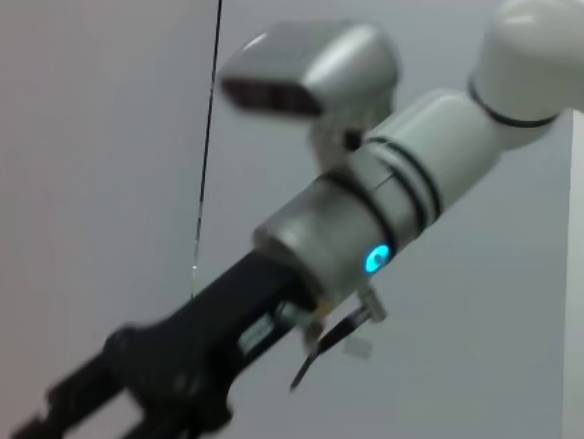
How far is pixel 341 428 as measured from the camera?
0.852 metres

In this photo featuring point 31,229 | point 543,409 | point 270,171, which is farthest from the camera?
point 270,171

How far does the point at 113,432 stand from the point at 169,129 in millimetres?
322

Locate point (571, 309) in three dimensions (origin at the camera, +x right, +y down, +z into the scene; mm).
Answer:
(846, 273, 2505)

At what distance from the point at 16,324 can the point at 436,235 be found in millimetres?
420

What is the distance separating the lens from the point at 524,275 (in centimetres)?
82.3

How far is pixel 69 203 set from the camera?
751 millimetres

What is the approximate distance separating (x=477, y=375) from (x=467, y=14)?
379 mm

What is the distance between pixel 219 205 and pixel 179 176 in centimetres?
5.8

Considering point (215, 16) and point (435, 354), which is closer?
point (435, 354)

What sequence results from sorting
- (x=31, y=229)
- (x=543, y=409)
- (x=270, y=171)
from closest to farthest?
(x=31, y=229)
(x=543, y=409)
(x=270, y=171)

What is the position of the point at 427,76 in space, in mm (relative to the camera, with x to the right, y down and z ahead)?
(144, -152, 892)

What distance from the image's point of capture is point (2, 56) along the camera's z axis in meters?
0.680

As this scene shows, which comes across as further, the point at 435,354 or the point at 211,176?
the point at 211,176

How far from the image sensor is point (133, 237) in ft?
2.755

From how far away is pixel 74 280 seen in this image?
0.754 meters

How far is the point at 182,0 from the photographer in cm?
92.5

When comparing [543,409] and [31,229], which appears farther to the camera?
[543,409]

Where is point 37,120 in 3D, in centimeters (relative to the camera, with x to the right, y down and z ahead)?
(-21.6, -8.4, 71.5)

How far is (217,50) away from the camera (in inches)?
38.46

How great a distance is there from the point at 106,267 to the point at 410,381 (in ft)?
1.067

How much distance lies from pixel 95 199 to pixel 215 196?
19.1 cm

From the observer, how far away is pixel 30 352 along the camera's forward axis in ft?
2.306
